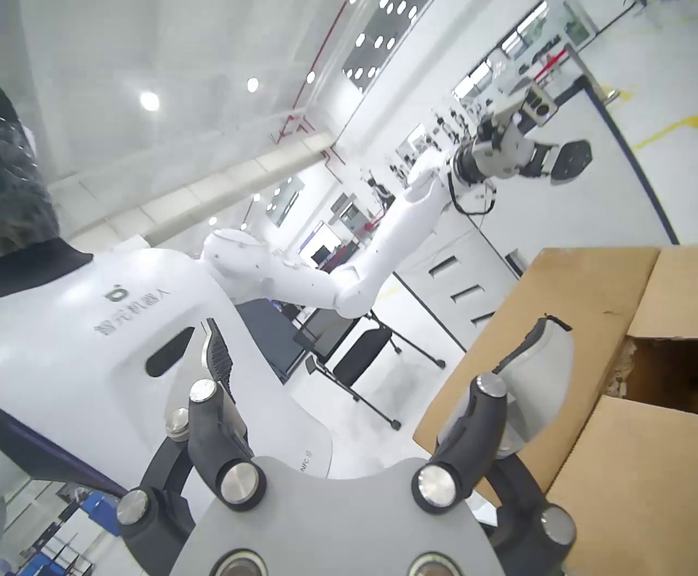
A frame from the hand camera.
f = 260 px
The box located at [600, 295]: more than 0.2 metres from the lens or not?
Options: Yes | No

Yes

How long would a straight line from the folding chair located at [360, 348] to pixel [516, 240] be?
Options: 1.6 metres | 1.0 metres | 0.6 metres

1.0 metres

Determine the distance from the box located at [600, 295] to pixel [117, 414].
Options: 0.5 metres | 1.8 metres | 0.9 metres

0.5 metres

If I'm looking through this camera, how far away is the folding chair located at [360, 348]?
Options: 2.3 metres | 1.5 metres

1.5 metres

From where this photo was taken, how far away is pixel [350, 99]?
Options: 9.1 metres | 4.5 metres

4.5 metres

